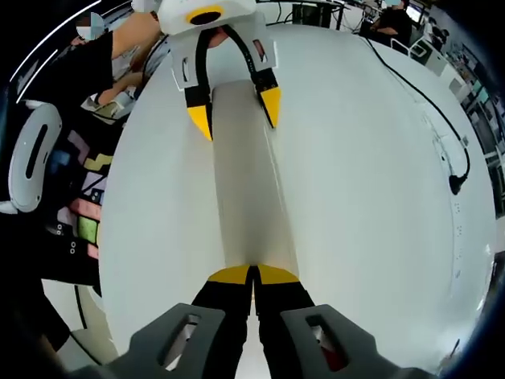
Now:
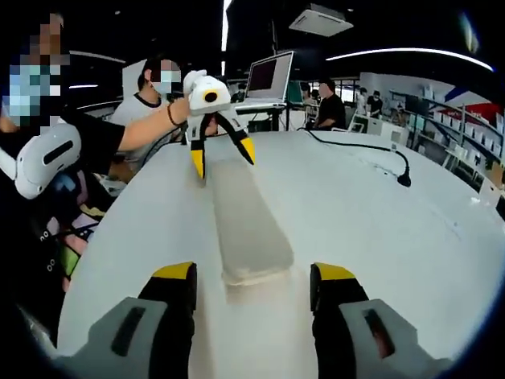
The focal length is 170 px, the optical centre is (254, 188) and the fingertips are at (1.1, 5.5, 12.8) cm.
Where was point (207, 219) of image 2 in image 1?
[210, 197]
